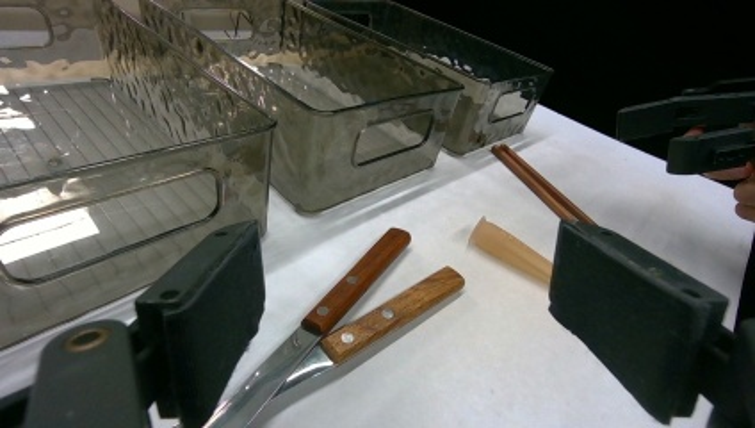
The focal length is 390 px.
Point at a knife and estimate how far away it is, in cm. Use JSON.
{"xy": [360, 334], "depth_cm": 18.4}
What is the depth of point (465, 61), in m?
0.495
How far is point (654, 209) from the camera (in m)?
0.381
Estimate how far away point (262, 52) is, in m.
0.451
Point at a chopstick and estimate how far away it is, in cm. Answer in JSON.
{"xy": [545, 191], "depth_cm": 35.4}
